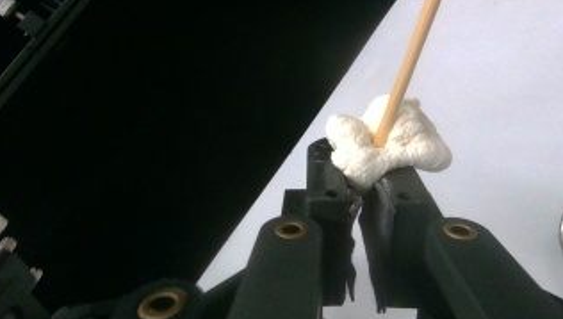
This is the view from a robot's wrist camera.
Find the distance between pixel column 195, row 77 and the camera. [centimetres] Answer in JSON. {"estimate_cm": 97}
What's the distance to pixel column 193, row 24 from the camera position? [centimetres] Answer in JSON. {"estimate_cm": 95}
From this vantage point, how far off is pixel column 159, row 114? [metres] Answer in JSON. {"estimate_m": 0.98}
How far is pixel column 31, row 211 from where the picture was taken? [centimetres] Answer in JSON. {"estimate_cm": 96}
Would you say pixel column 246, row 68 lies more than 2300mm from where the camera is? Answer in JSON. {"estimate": false}
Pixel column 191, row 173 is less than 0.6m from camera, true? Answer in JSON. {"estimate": false}
